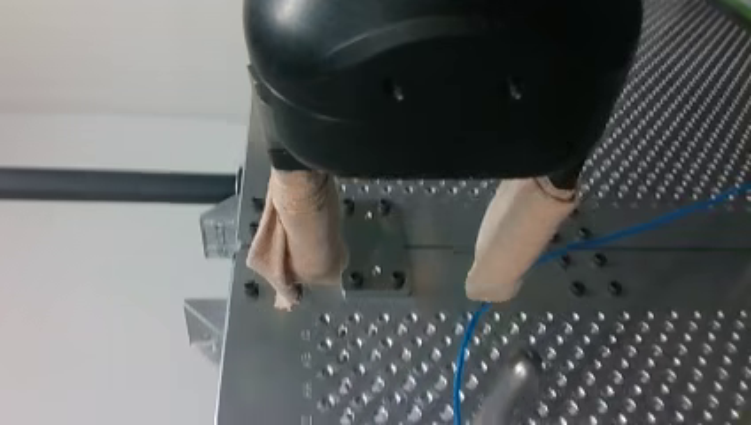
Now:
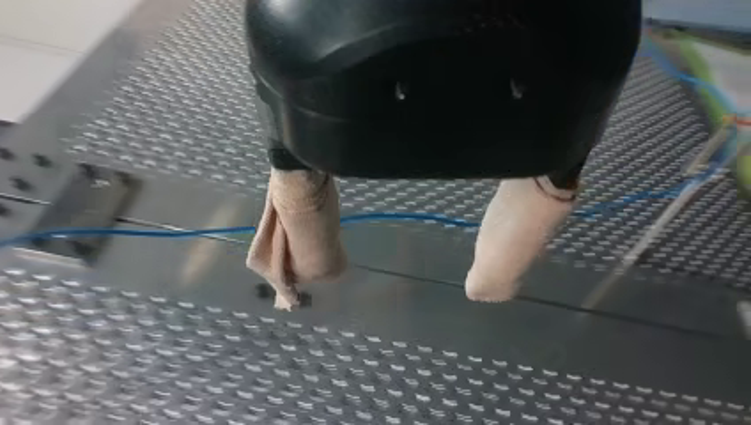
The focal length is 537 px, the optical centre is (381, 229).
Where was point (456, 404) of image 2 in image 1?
out of view
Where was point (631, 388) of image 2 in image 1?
out of view
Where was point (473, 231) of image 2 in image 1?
[699, 196]
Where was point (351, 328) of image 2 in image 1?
[671, 308]
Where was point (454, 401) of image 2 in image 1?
out of view
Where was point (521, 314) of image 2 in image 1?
out of view
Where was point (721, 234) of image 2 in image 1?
out of view
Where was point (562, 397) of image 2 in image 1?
out of view
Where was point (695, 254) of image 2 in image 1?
out of view
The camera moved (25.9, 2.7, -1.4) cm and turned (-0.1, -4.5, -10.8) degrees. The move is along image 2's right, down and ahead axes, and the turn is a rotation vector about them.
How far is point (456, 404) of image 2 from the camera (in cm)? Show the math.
In image 1: out of view, so can't triangulate
Depth ≈ 38.1 cm
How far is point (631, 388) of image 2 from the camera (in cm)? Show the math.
In image 1: out of view, so can't triangulate
Depth ≈ 42.3 cm
